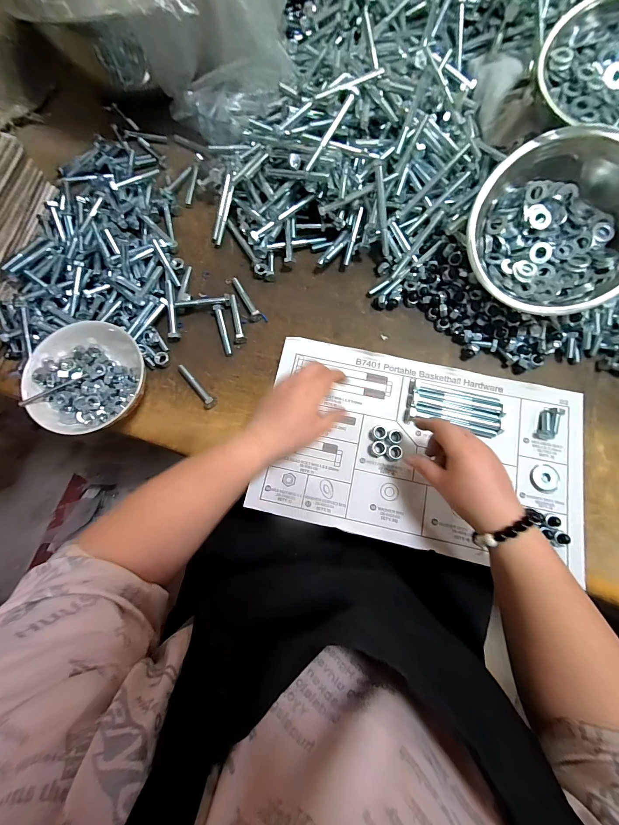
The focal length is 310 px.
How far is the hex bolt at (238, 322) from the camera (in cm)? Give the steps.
Opposite edges: (234, 294), (240, 344)
Physical span ≈ 6.7 cm
Span in pixels = √((240 - 234)² + (344 - 294)²) = 50 px
Distance = focal length × physical span / span in pixels = 310 × 6.7 / 50 = 41.5 cm
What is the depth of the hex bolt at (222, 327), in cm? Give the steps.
Opposite edges: (216, 304), (228, 356)
Physical span ≈ 7.1 cm
Span in pixels = √((228 - 216)² + (356 - 304)²) = 53 px
Distance = focal length × physical span / span in pixels = 310 × 7.1 / 53 = 41.5 cm
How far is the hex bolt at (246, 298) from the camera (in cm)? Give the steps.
Opposite edges: (231, 278), (258, 320)
Physical span ≈ 6.9 cm
Span in pixels = √((258 - 231)² + (320 - 278)²) = 50 px
Distance = focal length × physical span / span in pixels = 310 × 6.9 / 50 = 42.8 cm
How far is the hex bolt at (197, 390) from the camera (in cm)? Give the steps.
Opposite edges: (181, 364), (212, 408)
Physical span ≈ 6.9 cm
Span in pixels = √((212 - 181)² + (408 - 364)²) = 54 px
Distance = focal length × physical span / span in pixels = 310 × 6.9 / 54 = 39.6 cm
